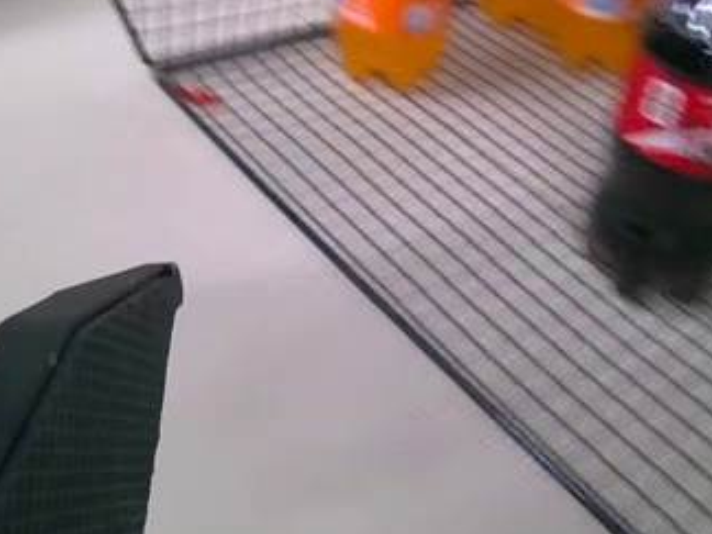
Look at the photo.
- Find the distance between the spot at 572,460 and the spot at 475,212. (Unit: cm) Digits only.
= 13.6
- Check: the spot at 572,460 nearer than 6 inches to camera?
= no
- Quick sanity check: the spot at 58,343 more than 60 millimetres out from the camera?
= yes
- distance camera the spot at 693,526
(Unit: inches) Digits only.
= 10.5
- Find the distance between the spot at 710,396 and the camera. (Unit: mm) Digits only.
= 312
